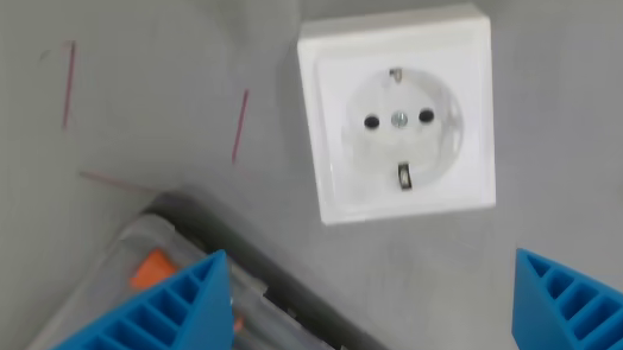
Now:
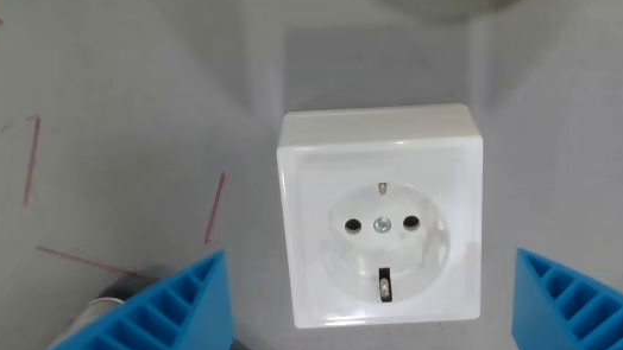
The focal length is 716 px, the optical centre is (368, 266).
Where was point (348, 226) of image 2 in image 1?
[367, 123]
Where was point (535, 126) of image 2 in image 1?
[542, 26]
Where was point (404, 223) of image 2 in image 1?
[420, 117]
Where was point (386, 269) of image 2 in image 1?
[405, 164]
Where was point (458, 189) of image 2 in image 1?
[469, 73]
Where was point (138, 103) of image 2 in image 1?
[165, 24]
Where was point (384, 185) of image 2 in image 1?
[399, 72]
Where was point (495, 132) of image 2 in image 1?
[504, 34]
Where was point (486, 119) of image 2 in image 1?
[495, 21]
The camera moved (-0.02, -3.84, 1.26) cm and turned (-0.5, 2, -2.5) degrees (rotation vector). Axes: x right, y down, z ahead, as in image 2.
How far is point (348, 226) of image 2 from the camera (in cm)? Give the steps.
Same point in image 1: (367, 123)
Lens distortion: small
Without the rotation = (367, 123) rotated by (0.5, -2, 2.5) degrees = (348, 116)
Shift in y = 116 - 226 = -110 px
Pixels from centre = 116 - 266 = -150 px
Depth = (focal length * move down - pixels from centre * move ahead) / shift = (716 * (-3.84) - (-150) * 1.26) / (-110) = (-2749.44 - (-189)) / (-110) = -2560.44 / (-110) = 23.3 cm
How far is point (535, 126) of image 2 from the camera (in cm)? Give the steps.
Same point in image 1: (542, 26)
Lens distortion: small
Without the rotation = (542, 26) rotated by (0.5, -2, 2.5) degrees = (527, 28)
Shift in y = 28 - 126 = -98 px
Pixels from centre = 28 - 266 = -238 px
Depth = (focal length * move down - pixels from centre * move ahead) / shift = (716 * (-3.84) - (-238) * 1.26) / (-98) = (-2749.44 - (-299.88)) / (-98) = -2449.56 / (-98) = 25.0 cm
